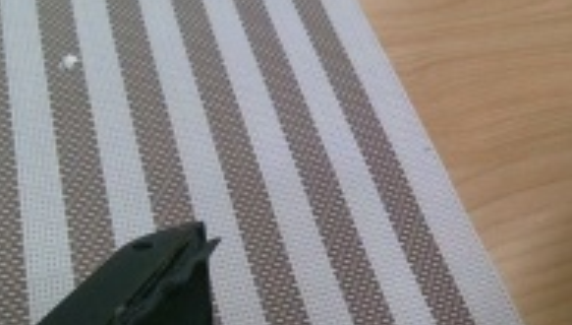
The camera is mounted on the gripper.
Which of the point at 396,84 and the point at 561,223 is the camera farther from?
the point at 396,84
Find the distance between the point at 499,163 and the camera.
21.6 cm
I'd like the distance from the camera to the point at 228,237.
19.1 cm
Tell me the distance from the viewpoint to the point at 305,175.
20.7 cm
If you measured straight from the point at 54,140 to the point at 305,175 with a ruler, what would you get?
7.6 cm
